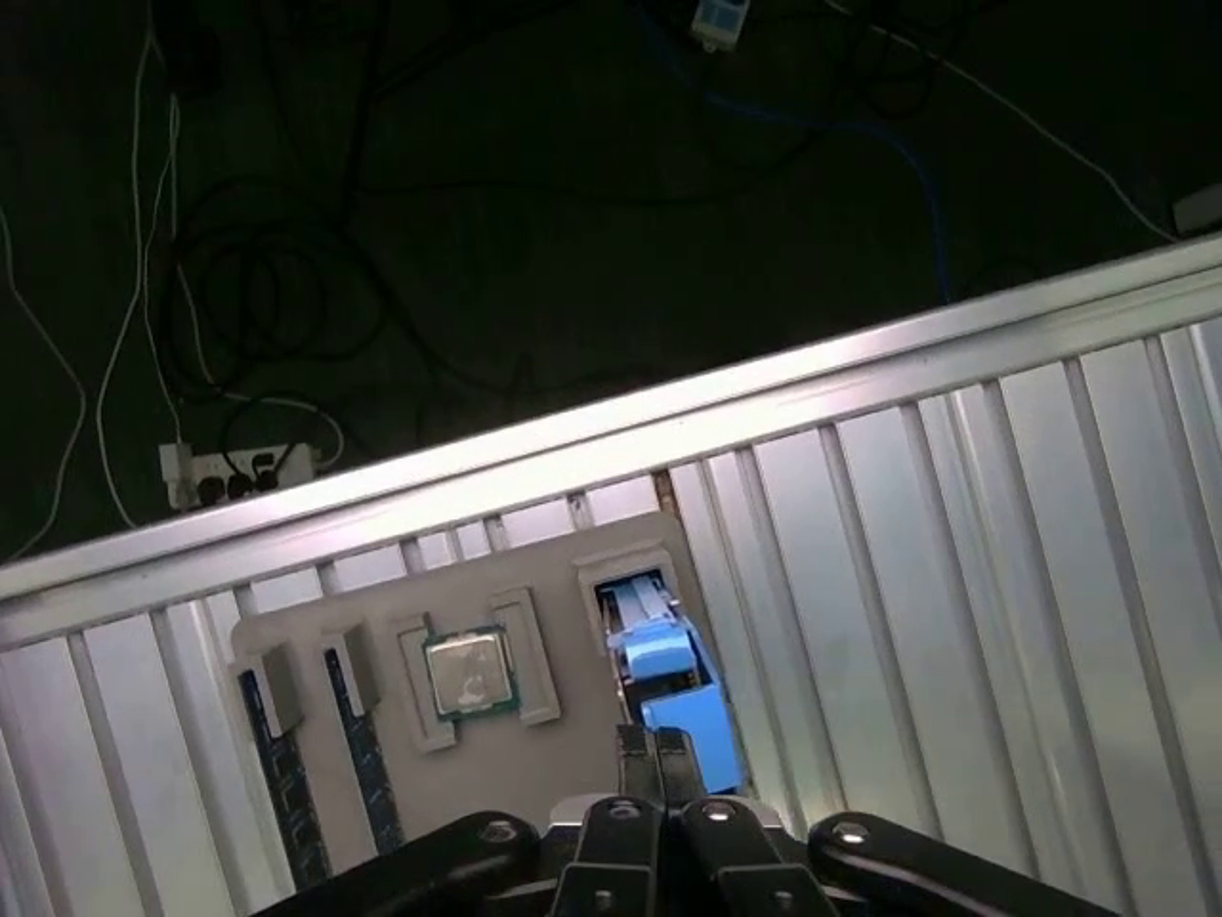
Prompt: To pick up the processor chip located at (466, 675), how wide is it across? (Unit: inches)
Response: The processor chip located at (466, 675): about 1.3 inches.

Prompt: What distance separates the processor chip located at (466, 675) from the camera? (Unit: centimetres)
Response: 32.5 centimetres from the camera.

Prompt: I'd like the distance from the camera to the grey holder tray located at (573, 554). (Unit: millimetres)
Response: Close to 339 millimetres.

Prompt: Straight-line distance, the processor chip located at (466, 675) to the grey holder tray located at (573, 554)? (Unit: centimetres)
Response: Roughly 6.9 centimetres.

